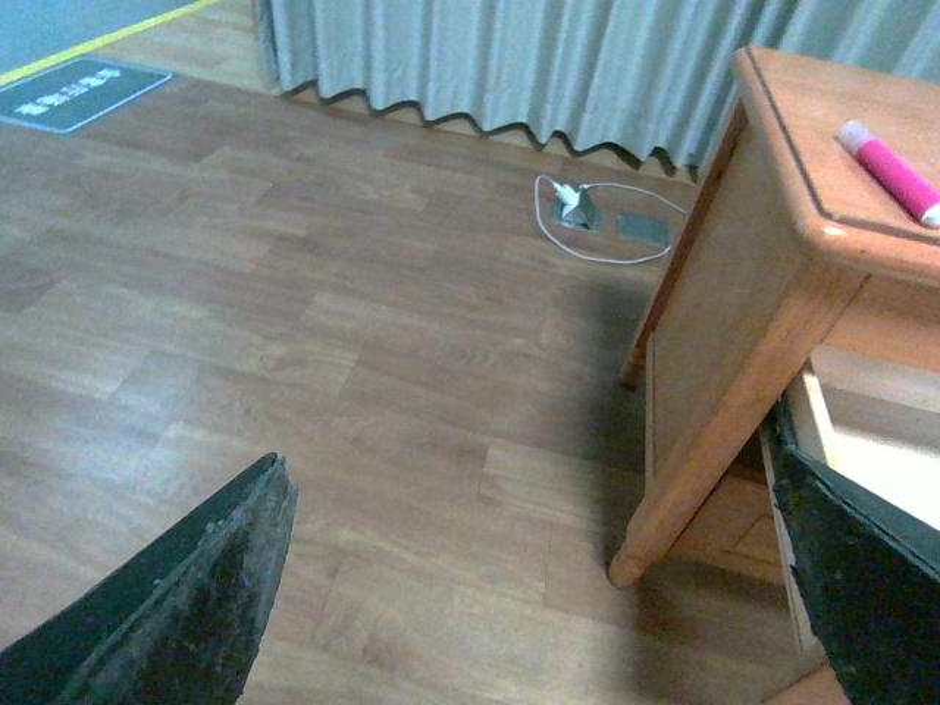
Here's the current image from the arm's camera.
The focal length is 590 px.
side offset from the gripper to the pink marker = Right: 26.6 cm
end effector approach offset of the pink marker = 29.5 cm
